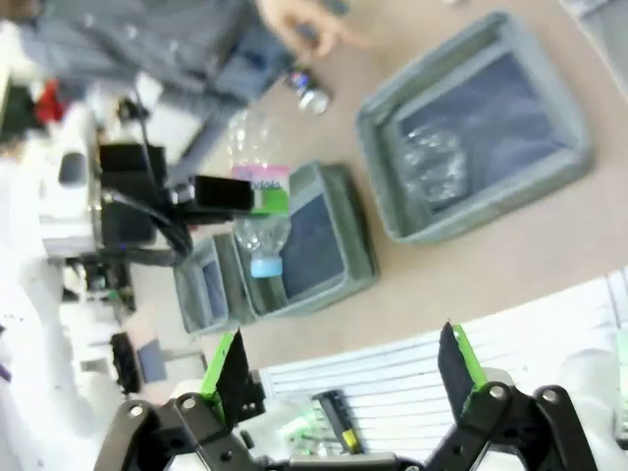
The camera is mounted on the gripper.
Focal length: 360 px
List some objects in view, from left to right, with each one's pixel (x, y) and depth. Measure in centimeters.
gray fabric bin: [210, 290]; 101.7 cm
gray fabric bin: [328, 257]; 66.5 cm
black yellow tool: [333, 402]; 85.3 cm
gray fabric bin: [523, 136]; 39.3 cm

